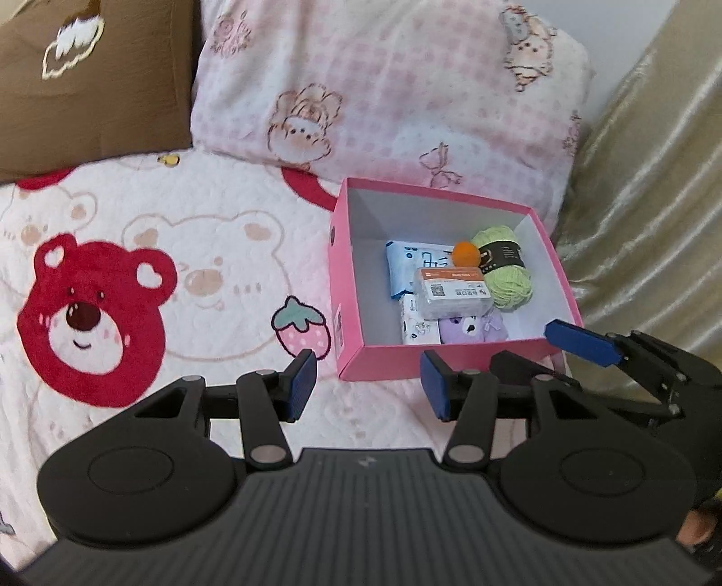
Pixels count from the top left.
[request] Depth of the green yarn skein @ (505, 270) from the viewer in centimetres? A rough figure will do. Don't use digits.
[reply] forty-two centimetres
[request] Estimate the distance that separates the orange ball @ (467, 254) and the pink box @ (347, 287). Report lengths in centimetres. A rough figure will do. Don't use digits.
[reply] twenty centimetres
[request] Which has the lower depth value, the bear-patterned blanket @ (136, 292) or the orange ball @ (467, 254)?
[reply] the bear-patterned blanket
[request] Distance from the purple plush @ (472, 327) to the green yarn skein @ (505, 270) in centimetres? A rough figure will do. Don't use digits.
[reply] nine centimetres
[request] which is nearer, the pink box @ (347, 287) or the orange label @ (451, 292)
[reply] the pink box
